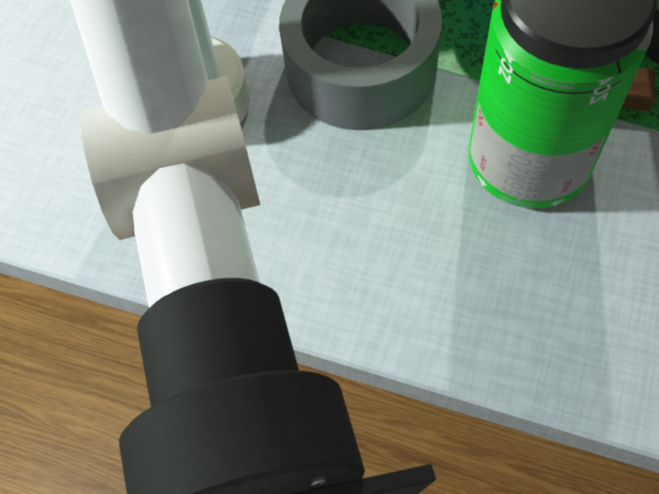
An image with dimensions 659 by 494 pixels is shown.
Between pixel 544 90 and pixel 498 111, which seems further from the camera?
pixel 498 111

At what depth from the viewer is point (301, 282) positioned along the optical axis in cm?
51.4

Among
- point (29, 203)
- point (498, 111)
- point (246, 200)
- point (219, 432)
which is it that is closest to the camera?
point (219, 432)

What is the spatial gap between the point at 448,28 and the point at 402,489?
0.39m

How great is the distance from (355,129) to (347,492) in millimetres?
323

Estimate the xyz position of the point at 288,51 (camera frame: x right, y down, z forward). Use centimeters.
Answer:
(-2.6, -12.4, 53.1)

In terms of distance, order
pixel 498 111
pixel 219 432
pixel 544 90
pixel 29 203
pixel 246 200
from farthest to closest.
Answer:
pixel 29 203 → pixel 498 111 → pixel 544 90 → pixel 246 200 → pixel 219 432

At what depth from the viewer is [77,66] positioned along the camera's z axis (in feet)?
1.96

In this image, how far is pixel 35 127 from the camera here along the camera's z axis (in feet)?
1.89

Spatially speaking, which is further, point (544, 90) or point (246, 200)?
point (544, 90)

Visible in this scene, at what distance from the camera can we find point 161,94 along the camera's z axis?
0.31m

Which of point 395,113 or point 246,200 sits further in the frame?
point 395,113

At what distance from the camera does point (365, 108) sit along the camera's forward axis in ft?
1.76

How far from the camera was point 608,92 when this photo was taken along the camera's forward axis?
419 mm

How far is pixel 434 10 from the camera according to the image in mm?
540

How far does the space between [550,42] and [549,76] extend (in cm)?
2.0

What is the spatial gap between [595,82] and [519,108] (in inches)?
1.76

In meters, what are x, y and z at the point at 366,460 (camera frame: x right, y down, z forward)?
(0.057, 0.327, 1.284)

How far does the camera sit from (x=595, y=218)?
1.714 ft

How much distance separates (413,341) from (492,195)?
0.364 feet

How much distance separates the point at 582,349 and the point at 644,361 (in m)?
0.04

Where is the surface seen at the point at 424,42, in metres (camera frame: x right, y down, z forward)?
(0.060, -0.129, 0.529)

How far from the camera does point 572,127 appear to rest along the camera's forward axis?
44.0 centimetres
